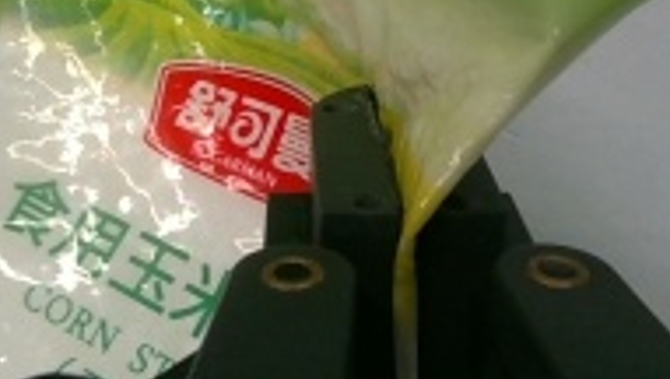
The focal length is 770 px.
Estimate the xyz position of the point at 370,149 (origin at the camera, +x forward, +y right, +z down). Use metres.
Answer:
(0.092, 0.004, -0.005)

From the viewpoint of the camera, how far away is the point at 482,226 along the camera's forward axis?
8.1 cm

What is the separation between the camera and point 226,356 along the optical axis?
0.063m

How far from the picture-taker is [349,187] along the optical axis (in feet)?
0.276

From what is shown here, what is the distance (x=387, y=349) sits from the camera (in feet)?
0.272

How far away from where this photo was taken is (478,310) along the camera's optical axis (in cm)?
7.9

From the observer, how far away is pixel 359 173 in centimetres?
8.7

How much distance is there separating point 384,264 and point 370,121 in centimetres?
2.5

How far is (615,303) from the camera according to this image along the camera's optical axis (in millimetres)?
69

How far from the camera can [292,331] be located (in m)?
0.066

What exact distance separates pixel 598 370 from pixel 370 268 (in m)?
0.027

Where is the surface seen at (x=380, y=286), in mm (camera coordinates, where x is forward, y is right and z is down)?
(81, 5, 10)

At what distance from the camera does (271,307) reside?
2.71 inches

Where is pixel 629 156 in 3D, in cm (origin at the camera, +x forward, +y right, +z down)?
(16.7, 6.5, -0.7)
